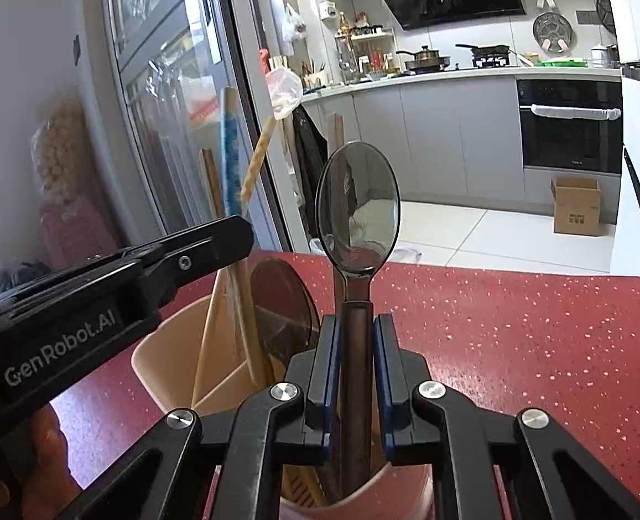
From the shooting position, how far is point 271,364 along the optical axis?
15.9 centimetres

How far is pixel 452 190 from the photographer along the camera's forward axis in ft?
6.019

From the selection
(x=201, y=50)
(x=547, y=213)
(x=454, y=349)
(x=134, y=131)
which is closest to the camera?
(x=454, y=349)

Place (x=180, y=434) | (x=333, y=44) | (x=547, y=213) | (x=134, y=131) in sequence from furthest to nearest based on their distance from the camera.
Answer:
(x=333, y=44) → (x=547, y=213) → (x=134, y=131) → (x=180, y=434)

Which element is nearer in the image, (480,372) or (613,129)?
(480,372)

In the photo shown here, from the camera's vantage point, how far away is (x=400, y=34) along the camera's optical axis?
193.7 cm

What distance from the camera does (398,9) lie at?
5.986 ft

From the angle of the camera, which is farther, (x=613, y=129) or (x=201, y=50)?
(x=613, y=129)

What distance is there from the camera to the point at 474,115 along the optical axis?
151.1 cm

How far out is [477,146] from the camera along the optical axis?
159.3 centimetres

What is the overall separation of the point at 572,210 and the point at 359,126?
4.468 feet

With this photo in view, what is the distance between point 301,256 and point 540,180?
1499 mm

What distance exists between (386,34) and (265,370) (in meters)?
2.468

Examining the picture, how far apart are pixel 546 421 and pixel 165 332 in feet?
0.648

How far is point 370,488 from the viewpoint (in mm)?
88

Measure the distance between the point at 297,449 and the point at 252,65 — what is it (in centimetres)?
56.6

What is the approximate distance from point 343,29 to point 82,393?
244.1cm

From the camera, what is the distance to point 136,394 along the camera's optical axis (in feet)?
1.080

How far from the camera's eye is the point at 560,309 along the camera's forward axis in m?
0.283

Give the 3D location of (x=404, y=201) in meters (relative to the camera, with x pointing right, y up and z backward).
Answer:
(0.532, 0.370, -2.100)

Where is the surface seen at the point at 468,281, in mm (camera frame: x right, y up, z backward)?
(175, -27, -377)

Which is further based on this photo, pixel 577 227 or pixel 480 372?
pixel 577 227

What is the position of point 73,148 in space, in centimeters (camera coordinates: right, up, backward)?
(-107.8, 45.0, -112.7)
